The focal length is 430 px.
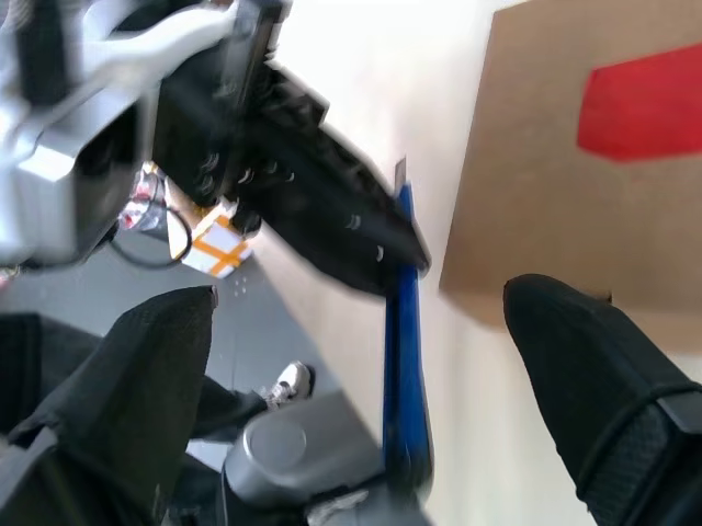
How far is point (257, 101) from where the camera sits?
0.133m

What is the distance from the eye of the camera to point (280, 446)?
0.370 m

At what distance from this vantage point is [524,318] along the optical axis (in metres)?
0.090

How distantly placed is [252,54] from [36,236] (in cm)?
7.3

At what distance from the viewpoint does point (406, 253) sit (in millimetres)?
136

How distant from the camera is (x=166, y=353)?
0.073 m

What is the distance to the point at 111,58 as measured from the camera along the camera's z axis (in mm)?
104

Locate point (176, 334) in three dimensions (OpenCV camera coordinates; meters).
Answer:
(-0.031, 0.013, 0.077)

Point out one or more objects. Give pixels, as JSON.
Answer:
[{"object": "red tape", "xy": [642, 111]}, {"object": "box", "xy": [536, 197]}]

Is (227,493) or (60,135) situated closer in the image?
(60,135)

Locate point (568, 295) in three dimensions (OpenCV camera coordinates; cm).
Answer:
(4.2, 0.6, 8.1)

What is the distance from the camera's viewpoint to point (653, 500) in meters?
0.059

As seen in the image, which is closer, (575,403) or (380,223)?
(575,403)

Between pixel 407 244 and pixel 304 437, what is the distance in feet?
0.976

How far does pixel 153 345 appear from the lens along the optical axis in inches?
2.74

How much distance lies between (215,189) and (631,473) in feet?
0.419

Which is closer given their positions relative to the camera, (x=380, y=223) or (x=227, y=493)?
(x=380, y=223)

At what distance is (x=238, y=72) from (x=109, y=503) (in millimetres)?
107
